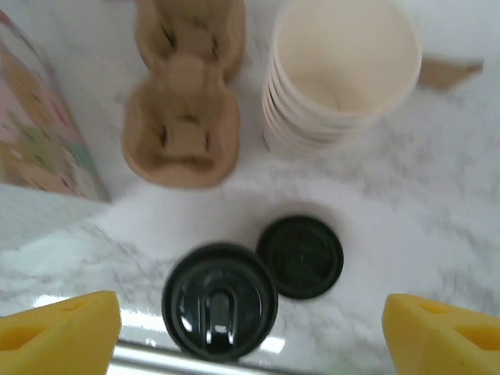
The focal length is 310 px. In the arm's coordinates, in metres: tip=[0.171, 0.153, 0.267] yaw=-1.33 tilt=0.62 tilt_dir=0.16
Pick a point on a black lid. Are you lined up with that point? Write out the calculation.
Black lid: pixel (219, 301)
Spot straight below the gripper: (240, 267)
Offset right in the image ≈ -0.015 m
Offset up in the image ≈ -0.023 m
Image right, in the arm's axes = (cos(yaw), sin(yaw)) = (cos(-1.33), sin(-1.33)) = (0.238, -0.971)
Image up, in the arm's axes = (-sin(yaw), cos(yaw)) = (0.971, 0.238)
Move = offset right × image right + offset up × image up = -0.015 × (0.238, -0.971) + (-0.023) × (0.971, 0.238) = (-0.026, 0.009) m
Goal = tip + move = (0.171, 0.153) + (-0.026, 0.009) = (0.145, 0.162) m
Distance to move = √((-0.026)² + 0.009²) = 0.028 m
Lined up (within 0.02 m)? 0.028 ≥ 0.02, so no
